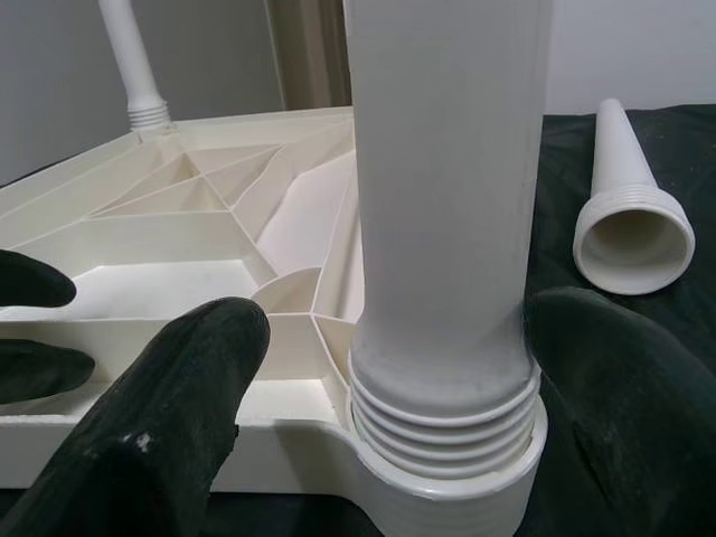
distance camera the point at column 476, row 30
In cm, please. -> 6.1 centimetres
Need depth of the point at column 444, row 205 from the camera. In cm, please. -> 7.2 centimetres
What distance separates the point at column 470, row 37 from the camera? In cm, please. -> 6.1 centimetres
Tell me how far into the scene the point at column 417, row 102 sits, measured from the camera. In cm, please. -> 6.6 centimetres
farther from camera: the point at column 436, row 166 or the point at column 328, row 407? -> The point at column 328, row 407
